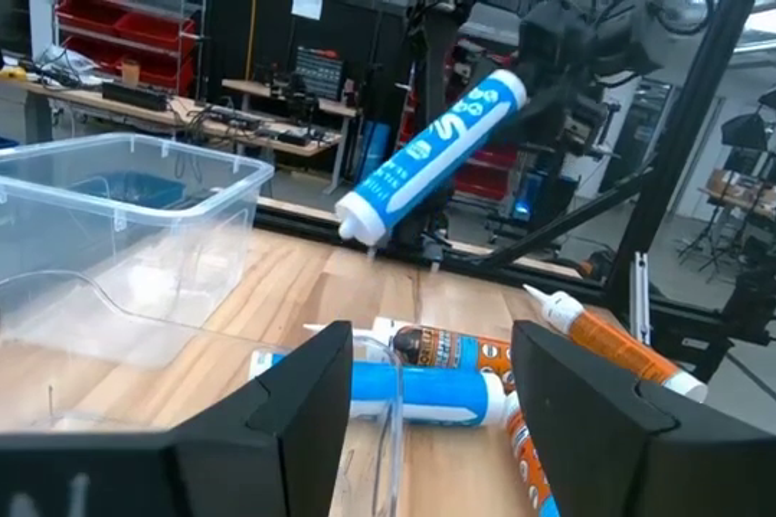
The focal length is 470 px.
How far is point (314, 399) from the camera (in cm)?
7.1
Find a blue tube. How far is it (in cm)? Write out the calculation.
Location: (419, 167)
Edge pixels: (413, 139), (447, 177)
Size in the image = √((447 - 413)² + (177 - 139)²) = 51 px
Actual size ≈ 4.5 cm
Distance from the camera = focal length × actual size / size in the image = 470 × 4.5 / 51 = 41.5 cm
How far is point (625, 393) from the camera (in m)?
0.069
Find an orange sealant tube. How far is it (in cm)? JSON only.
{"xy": [588, 330], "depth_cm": 60.7}
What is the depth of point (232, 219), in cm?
46.9
